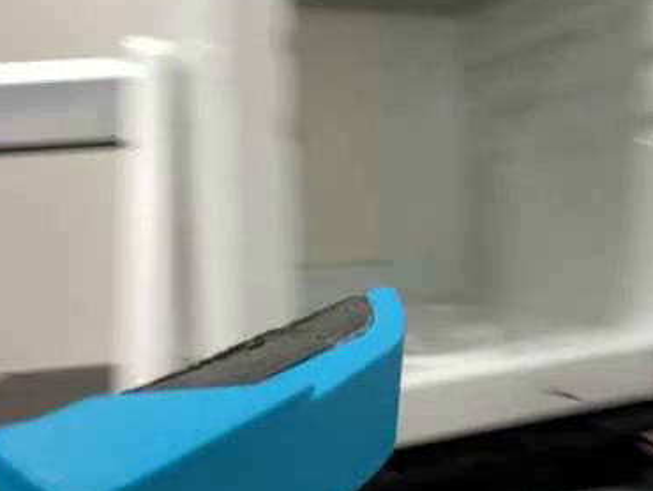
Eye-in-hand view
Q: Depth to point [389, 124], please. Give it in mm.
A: 710 mm
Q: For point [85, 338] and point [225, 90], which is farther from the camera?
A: point [85, 338]
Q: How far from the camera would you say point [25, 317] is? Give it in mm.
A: 1203 mm
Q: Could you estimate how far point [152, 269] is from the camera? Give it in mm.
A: 411 mm
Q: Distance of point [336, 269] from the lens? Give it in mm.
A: 697 mm
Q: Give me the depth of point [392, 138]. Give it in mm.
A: 710 mm
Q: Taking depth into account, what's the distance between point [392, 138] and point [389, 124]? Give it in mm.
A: 13 mm
